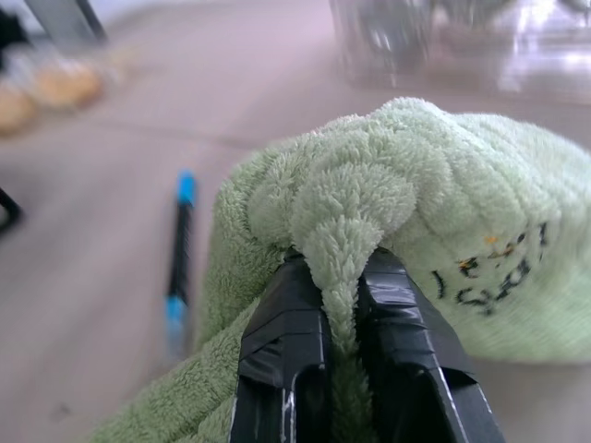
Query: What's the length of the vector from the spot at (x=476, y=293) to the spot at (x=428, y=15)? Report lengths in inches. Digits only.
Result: 10.4
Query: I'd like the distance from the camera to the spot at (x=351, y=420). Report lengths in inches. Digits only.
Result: 2.5
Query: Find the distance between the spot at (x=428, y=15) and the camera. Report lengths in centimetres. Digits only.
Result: 28.5
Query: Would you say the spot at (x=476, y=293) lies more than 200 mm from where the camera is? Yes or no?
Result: No.
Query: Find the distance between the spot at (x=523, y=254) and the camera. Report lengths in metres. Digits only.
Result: 0.101
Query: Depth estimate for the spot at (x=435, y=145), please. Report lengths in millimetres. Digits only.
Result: 90
